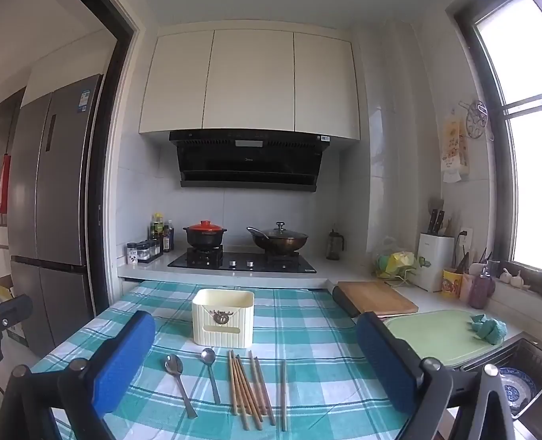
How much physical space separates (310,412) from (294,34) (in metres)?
1.749

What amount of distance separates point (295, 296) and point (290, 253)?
346 millimetres

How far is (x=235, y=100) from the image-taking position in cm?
120.6

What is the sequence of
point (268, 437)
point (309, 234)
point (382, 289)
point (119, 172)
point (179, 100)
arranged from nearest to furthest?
1. point (268, 437)
2. point (382, 289)
3. point (119, 172)
4. point (179, 100)
5. point (309, 234)

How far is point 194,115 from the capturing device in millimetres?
1195

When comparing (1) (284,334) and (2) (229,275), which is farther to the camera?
(2) (229,275)

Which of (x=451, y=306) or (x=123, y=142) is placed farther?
(x=123, y=142)

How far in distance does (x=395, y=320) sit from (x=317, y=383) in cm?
30.9

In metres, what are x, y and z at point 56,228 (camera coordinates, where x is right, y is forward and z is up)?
(-1.133, 0.920, -0.018)

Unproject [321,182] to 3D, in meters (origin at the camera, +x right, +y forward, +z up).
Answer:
(0.347, 1.645, 0.261)

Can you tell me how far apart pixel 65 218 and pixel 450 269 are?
6.058 ft

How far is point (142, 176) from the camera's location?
1.296 metres

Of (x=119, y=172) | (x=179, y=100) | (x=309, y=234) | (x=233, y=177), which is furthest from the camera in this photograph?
(x=309, y=234)

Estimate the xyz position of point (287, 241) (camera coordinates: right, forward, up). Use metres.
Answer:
(0.086, 1.254, -0.110)

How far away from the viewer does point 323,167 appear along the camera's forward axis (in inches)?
64.62

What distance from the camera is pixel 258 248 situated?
1.630 metres

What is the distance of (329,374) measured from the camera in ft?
1.531

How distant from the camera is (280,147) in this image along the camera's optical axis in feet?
4.548

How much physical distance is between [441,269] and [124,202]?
5.042 ft

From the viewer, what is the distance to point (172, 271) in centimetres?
106.1

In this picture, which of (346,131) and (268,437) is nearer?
(268,437)

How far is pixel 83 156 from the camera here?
35.99 inches

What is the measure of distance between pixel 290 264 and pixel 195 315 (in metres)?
0.782
